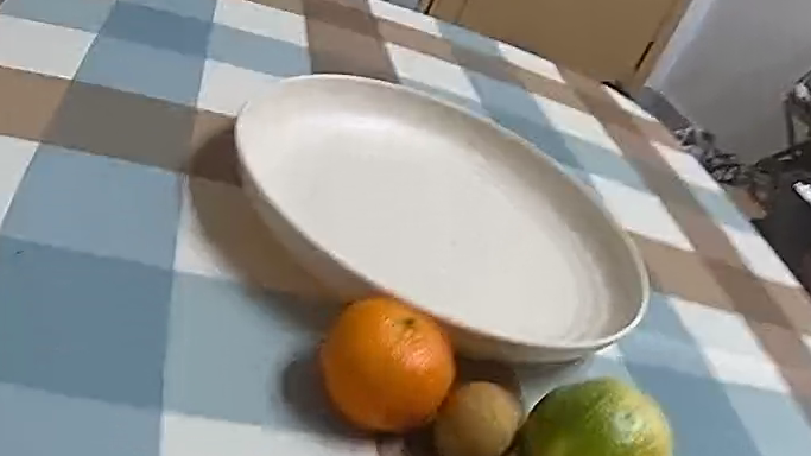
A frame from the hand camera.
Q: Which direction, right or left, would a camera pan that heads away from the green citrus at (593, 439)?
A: Left
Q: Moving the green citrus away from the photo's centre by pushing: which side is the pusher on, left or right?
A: Left
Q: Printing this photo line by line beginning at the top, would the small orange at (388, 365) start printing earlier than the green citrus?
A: Yes
